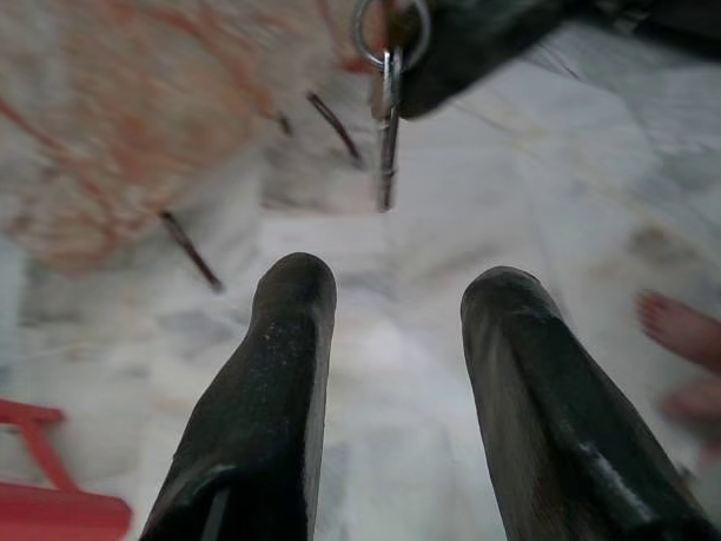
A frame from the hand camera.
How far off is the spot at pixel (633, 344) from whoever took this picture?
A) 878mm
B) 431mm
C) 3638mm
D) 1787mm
A

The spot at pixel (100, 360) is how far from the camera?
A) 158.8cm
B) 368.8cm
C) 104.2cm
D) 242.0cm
C

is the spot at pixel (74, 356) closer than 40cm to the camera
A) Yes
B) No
B

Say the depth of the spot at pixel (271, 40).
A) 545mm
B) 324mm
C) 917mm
C

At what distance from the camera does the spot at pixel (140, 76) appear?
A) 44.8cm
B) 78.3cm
B

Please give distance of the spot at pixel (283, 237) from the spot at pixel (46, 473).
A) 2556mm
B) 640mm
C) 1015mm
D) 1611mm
B

